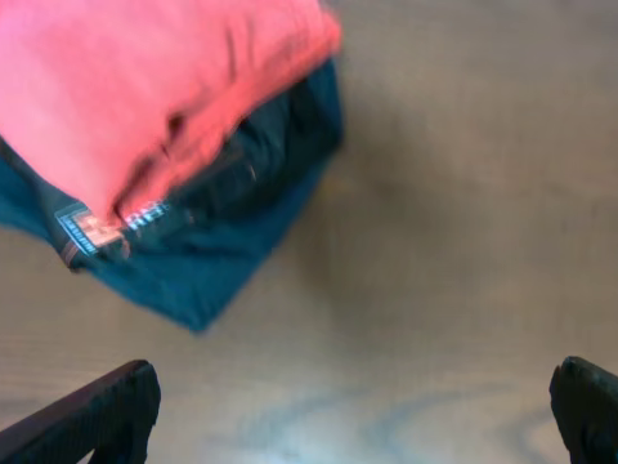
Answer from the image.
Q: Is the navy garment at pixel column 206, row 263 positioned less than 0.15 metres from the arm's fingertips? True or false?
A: False
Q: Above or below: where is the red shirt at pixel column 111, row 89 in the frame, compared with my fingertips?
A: Above
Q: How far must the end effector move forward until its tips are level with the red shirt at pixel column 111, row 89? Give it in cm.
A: Approx. 18.6 centimetres
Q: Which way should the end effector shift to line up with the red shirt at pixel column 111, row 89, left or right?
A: Left
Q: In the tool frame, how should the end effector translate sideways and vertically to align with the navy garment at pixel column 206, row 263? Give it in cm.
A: Left by 11.5 centimetres / down by 9.0 centimetres
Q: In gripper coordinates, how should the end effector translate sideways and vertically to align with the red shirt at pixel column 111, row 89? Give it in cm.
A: Left by 14.5 centimetres / up by 4.0 centimetres
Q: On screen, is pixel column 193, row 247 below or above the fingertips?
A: Above
